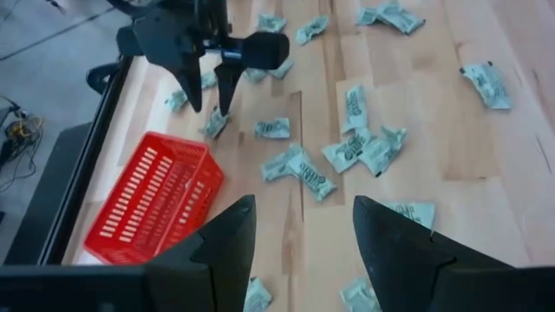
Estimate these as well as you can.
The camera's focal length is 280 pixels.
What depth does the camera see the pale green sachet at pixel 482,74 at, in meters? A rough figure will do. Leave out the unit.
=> 0.27
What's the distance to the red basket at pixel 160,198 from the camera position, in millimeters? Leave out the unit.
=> 367
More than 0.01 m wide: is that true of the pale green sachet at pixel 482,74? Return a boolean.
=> True
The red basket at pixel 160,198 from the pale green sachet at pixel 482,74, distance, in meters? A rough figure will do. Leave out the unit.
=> 0.39
